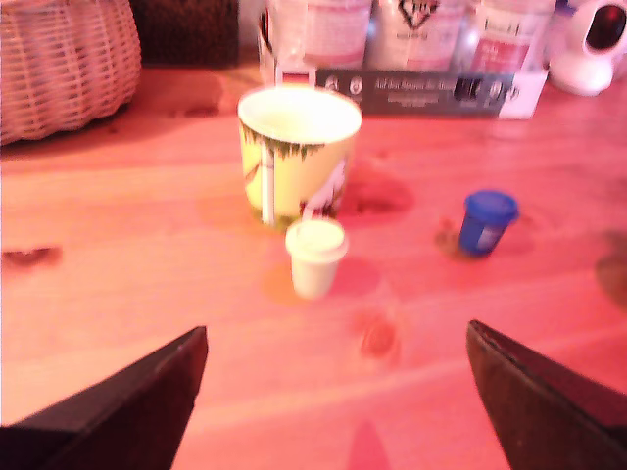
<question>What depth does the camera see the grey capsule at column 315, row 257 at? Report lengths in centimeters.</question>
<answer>around 25 centimeters</answer>
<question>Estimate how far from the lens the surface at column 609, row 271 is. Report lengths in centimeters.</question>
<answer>around 32 centimeters</answer>
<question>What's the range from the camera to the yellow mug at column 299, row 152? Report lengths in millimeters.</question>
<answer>around 270 millimeters</answer>
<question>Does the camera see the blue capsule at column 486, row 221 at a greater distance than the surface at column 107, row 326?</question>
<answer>yes</answer>
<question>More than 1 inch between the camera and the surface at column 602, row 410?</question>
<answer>yes</answer>
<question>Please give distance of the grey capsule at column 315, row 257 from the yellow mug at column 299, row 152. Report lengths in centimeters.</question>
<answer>around 7 centimeters</answer>
